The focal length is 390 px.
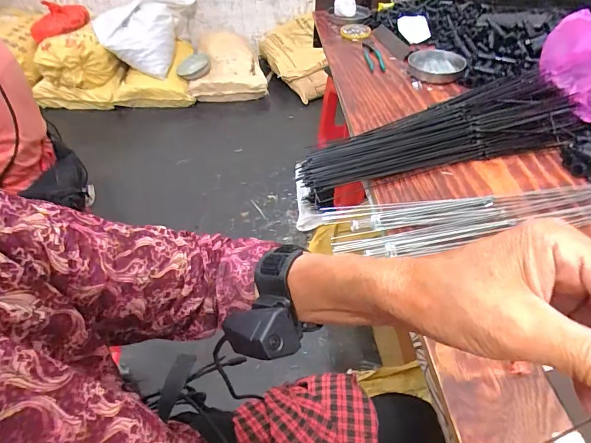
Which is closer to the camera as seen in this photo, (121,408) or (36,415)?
(36,415)

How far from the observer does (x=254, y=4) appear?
7.953 feet

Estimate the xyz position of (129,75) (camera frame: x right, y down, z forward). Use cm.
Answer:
(-93.3, -82.2, 216.8)

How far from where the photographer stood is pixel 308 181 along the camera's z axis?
0.632 metres

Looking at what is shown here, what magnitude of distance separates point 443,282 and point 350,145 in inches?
20.50

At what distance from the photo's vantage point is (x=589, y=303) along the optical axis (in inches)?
7.50

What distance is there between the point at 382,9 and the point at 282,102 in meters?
1.108

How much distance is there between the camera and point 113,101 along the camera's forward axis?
6.976ft

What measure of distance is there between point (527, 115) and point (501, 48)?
0.314 metres

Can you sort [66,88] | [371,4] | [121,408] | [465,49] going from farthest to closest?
[66,88], [371,4], [465,49], [121,408]

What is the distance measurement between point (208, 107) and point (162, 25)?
48.4 cm

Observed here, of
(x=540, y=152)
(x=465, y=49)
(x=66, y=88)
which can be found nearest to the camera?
(x=540, y=152)

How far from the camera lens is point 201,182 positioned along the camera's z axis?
2.185 metres

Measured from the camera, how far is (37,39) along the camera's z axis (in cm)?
206.4

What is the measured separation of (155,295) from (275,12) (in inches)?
100.04

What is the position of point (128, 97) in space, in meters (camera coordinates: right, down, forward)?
(-0.925, -0.683, 2.129)

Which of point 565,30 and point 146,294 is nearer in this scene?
point 146,294

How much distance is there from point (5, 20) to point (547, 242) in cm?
284.8

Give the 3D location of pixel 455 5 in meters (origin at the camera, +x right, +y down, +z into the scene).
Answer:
(0.466, -0.628, 1.119)

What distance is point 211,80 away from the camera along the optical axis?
86.44 inches

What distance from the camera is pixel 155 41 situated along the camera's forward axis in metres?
2.021

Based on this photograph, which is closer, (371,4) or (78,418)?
(78,418)

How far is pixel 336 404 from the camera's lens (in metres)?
0.548
